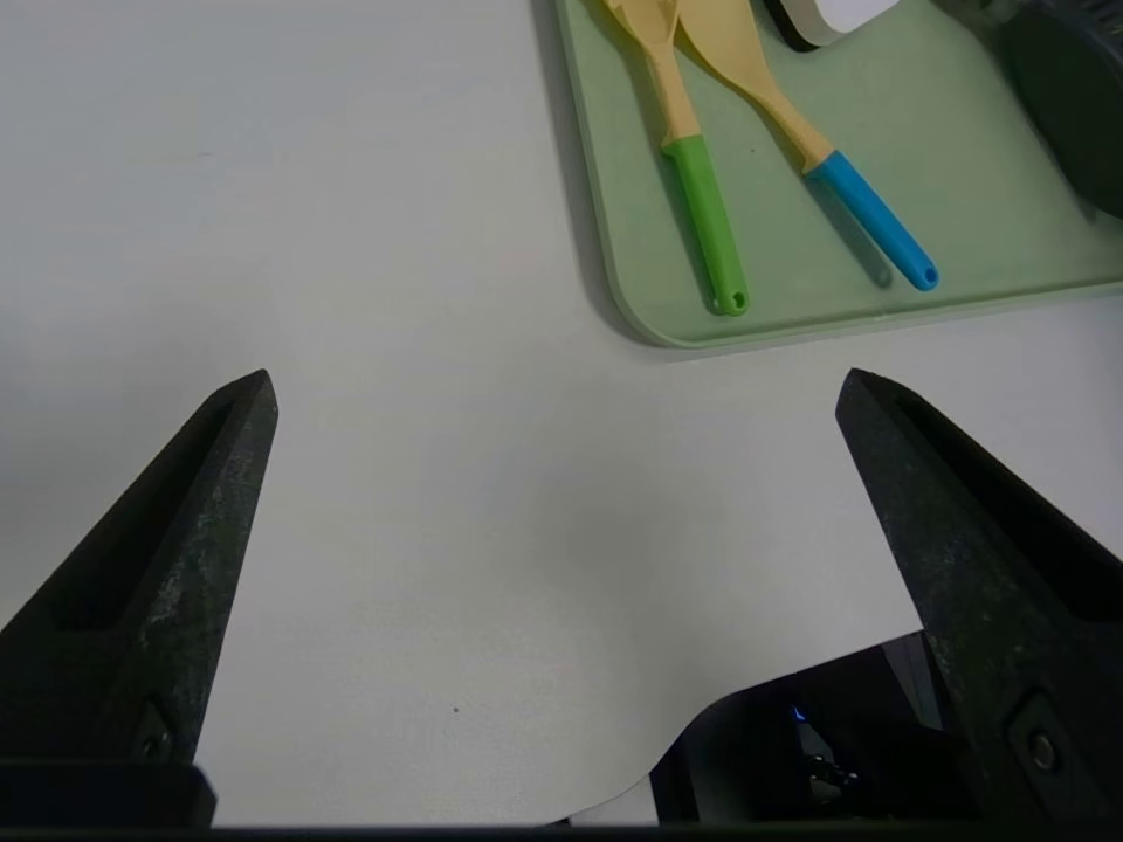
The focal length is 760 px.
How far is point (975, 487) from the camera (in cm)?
9.4
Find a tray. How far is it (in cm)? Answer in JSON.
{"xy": [900, 89], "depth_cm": 36.9}
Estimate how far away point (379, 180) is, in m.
0.288
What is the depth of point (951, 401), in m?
0.363
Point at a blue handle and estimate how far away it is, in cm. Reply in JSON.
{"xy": [838, 173], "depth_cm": 33.6}
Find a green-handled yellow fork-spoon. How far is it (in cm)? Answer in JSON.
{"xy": [691, 161], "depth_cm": 31.3}
